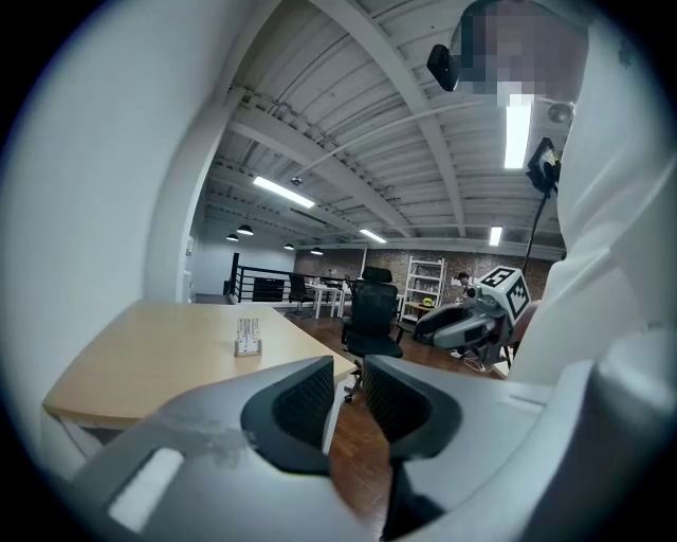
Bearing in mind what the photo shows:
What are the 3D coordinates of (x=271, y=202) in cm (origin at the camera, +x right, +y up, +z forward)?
(-190.7, 191.2, 388.2)

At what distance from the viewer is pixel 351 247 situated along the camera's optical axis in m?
5.328

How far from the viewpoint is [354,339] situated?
1496 millimetres

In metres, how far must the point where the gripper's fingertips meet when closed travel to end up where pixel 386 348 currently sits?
1.473

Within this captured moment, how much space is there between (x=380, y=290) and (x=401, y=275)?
343.1 centimetres

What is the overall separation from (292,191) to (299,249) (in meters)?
2.706

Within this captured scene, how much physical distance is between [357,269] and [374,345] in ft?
13.044

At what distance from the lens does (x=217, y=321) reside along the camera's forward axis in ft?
2.471

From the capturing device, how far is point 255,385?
6.1cm

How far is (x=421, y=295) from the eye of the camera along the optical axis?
4490mm

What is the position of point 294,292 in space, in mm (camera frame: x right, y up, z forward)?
(-1156, -456, 3759)

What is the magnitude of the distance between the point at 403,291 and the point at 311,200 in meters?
3.654

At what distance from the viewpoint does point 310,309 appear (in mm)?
4305

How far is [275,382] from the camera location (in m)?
0.066

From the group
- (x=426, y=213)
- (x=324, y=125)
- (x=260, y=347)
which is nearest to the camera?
(x=260, y=347)

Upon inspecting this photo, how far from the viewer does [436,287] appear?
168.67 inches

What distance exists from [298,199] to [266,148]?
3.502 feet

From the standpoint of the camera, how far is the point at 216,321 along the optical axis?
0.744 m

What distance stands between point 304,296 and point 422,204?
3558 mm

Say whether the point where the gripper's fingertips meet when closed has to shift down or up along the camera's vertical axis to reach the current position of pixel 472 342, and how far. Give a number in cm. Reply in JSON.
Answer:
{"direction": "down", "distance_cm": 6.1}

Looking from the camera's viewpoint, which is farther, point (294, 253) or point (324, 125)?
point (294, 253)

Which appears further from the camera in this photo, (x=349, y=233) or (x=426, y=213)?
(x=349, y=233)

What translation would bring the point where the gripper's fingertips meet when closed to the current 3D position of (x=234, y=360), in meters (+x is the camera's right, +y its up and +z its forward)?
(-0.404, -0.264, 0.369)

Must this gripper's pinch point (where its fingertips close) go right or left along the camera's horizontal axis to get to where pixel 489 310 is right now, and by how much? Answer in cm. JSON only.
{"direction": "right", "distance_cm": 24.3}

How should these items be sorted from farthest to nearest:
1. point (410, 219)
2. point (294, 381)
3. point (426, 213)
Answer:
point (410, 219), point (426, 213), point (294, 381)

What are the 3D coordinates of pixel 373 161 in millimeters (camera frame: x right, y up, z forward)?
(533, 1911, 2366)

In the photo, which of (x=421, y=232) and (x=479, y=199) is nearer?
(x=479, y=199)
